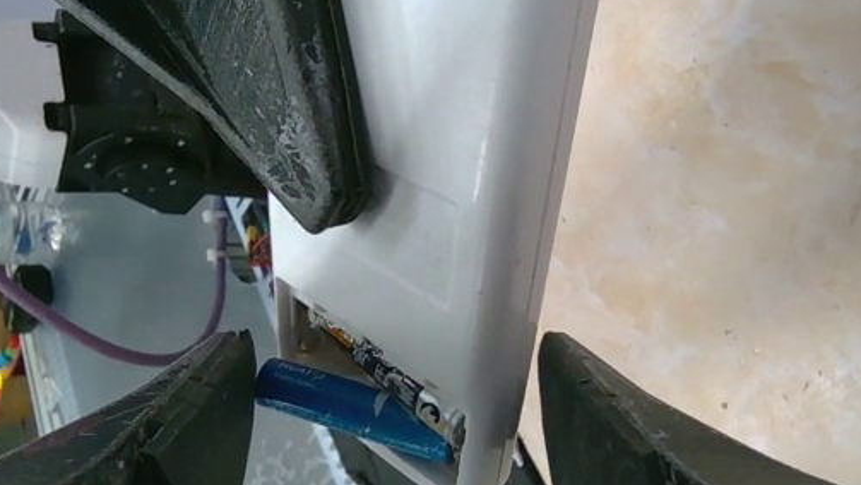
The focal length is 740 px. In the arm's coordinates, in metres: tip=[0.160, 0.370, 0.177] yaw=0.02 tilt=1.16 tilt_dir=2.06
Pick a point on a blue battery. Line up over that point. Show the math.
Blue battery: at (324, 398)
Going straight down, the gripper lands at: (393, 347)
Error right in the image ≈ -0.004 m
Error up in the image ≈ -0.009 m
Image right, in the arm's axes = (cos(yaw), sin(yaw)) = (cos(0.02), sin(0.02)) = (1.000, 0.020)
Image up, in the arm's axes = (-sin(yaw), cos(yaw)) = (-0.020, 1.000)
Move = error right × image right + error up × image up = -0.004 × (1.000, 0.020) + (-0.009) × (-0.020, 1.000) = (-0.004, -0.009) m
New position = tip + move = (0.160, 0.370) + (-0.004, -0.009) = (0.156, 0.361) m
Length of the move = √((-0.004)² + (-0.009)²) = 0.010 m
Lined up already (within 0.02 m)? 0.010 < 0.02, so yes
